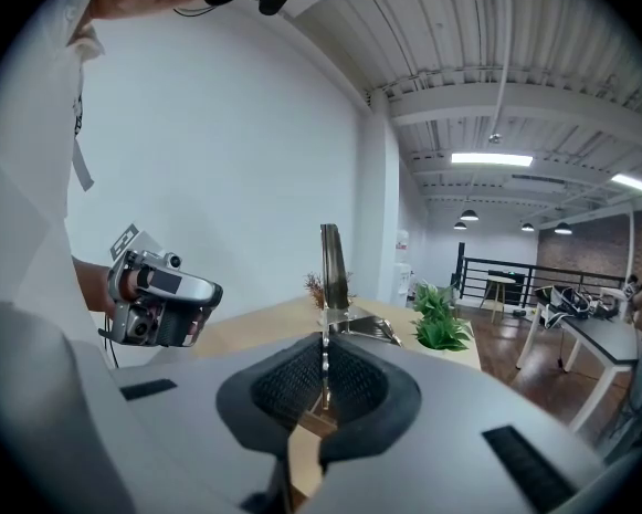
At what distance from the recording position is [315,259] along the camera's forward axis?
1205 millimetres

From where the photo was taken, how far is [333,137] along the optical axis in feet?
3.84

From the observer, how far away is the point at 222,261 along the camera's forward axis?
70.4 cm

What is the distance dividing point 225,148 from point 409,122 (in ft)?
6.57

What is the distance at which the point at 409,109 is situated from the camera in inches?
52.64

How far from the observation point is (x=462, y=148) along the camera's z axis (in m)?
2.06

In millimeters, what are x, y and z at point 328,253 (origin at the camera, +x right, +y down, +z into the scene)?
(6, -2, 125)

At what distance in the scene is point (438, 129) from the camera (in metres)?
1.82

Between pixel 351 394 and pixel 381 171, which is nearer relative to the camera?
pixel 351 394

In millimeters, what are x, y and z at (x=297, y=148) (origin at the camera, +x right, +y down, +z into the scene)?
(-151, -680, 931)

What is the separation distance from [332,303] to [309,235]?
1.03 m

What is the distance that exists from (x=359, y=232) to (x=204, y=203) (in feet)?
4.46

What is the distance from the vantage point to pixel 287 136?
859mm

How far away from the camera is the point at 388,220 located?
161.4cm

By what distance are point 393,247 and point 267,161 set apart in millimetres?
1598

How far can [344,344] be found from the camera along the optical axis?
0.09 metres

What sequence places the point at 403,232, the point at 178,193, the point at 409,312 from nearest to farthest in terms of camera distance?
the point at 178,193 < the point at 409,312 < the point at 403,232

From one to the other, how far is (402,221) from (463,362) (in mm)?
2945

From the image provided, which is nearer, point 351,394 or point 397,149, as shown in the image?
point 351,394

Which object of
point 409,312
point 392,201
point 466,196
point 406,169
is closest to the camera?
point 409,312

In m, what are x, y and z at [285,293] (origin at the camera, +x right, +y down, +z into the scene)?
(-0.221, 0.228, 1.024)

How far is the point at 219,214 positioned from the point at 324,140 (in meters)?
0.94

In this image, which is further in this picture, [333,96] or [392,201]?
[392,201]
